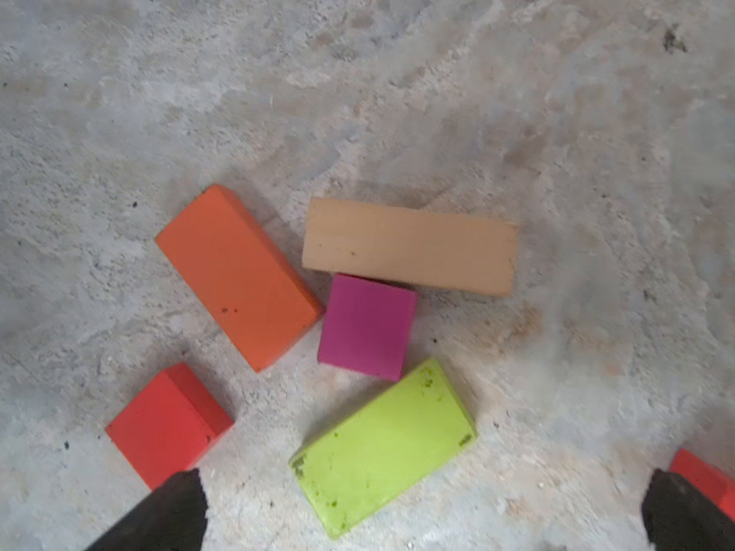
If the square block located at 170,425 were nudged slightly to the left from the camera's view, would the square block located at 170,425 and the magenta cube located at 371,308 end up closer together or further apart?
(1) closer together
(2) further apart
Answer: (2) further apart
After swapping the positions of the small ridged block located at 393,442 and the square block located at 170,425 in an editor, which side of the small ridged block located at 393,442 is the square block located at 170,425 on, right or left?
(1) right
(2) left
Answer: (1) right
